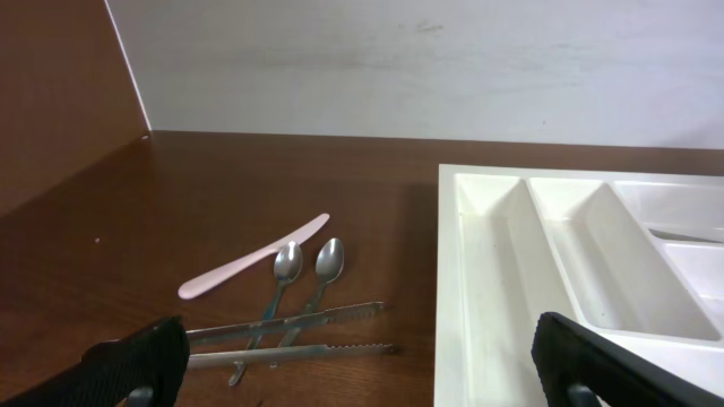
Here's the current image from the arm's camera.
<question>What's the lateral misalignment of the knife at x=197, y=286 relative to the jaws? Use a full sentence.</question>
<answer>The left/right displacement of the knife at x=197, y=286 relative to the tool tip is 0.156 m to the left.</answer>
<question>Do we move right or left to line up with the tray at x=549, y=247? Use a full sentence.</question>
<answer>Horizontally, the tray is offset from the gripper to the right.</answer>
<question>How far does the arm still need to advance before the fingertips are even with the tray? Use a full sentence.</question>
<answer>In the gripper's forward direction, the gap from the tips to the tray measures 0.188 m.</answer>
<question>The knife at x=197, y=286: still ahead of the fingertips after they advance 0.3 m in the direction they face? Return a boolean.</question>
<answer>False</answer>
